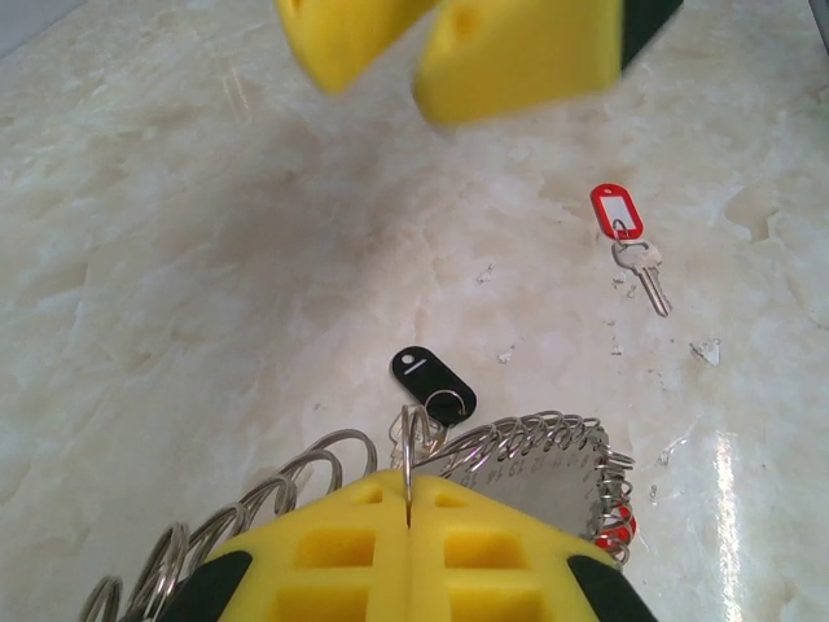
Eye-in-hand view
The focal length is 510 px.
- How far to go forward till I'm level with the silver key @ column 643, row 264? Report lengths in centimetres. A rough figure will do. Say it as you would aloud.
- nineteen centimetres
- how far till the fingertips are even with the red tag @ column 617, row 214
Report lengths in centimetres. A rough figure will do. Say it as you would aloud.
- twenty-three centimetres
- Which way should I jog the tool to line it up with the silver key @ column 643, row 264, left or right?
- right
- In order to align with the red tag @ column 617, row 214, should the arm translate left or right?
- right
